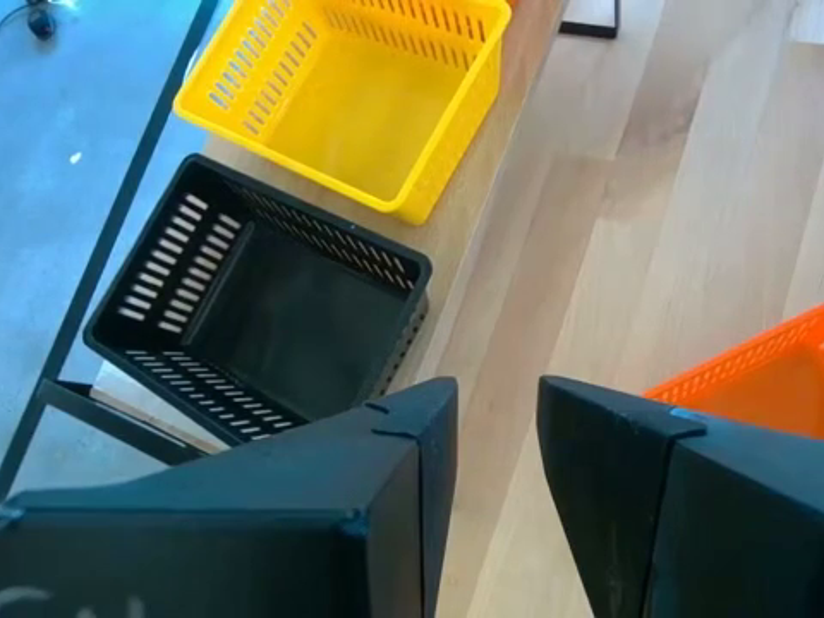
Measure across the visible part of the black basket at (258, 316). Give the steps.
Physical size ≈ 11.7 cm
Edges: (199, 421), (321, 212)
Size in pixels = √((321 − 199)² + (421 − 212)²) = 242 px
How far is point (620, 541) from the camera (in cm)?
7.4
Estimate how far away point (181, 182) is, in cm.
29.1
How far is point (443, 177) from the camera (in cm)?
29.3
